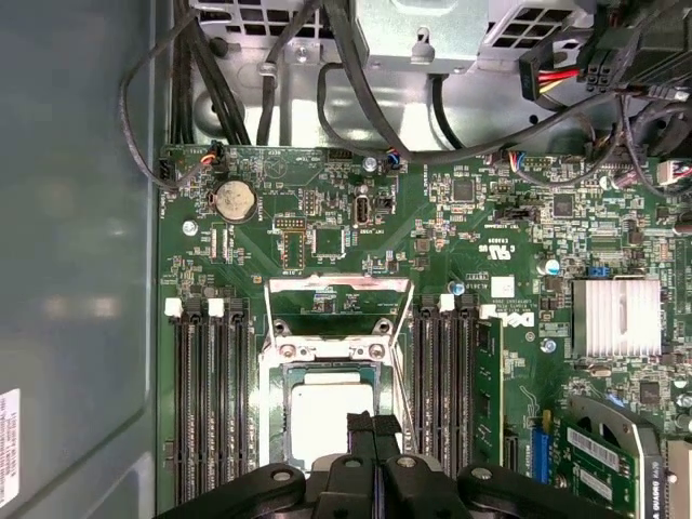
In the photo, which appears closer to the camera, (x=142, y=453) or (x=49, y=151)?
(x=49, y=151)

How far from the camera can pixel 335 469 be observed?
0.10 metres

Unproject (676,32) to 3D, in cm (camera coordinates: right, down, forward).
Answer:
(12.9, -9.1, 16.6)

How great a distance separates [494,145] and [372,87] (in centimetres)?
7.8

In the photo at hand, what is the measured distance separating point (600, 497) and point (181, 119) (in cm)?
27.9

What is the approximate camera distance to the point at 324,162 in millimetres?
230

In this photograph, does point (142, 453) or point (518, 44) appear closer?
point (142, 453)

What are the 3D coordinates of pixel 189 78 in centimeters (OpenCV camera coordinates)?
(-8.8, -10.5, 23.9)

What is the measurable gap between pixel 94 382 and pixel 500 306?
19.7cm

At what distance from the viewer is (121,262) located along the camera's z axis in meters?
0.19

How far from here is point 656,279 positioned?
0.23 meters

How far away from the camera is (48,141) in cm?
13.3

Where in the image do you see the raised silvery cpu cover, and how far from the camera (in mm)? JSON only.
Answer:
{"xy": [341, 295], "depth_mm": 229}

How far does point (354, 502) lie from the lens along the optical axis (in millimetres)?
88

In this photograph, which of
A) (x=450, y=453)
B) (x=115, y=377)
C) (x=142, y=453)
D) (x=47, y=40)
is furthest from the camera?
(x=450, y=453)

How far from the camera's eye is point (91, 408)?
0.16 meters

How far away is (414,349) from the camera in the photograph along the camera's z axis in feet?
0.75

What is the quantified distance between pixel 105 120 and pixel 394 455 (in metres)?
0.17
